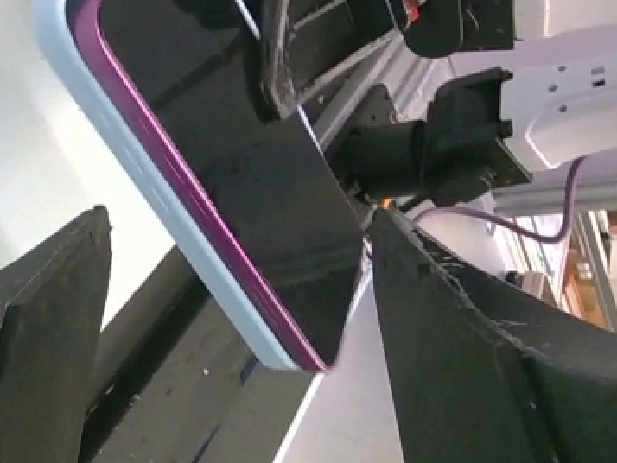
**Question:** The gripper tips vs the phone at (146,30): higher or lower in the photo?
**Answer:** Lower.

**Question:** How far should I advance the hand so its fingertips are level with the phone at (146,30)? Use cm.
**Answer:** 6.3 centimetres.

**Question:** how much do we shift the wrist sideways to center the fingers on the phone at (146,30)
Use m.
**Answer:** 0.026 metres left.

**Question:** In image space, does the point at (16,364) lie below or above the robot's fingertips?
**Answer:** Below.

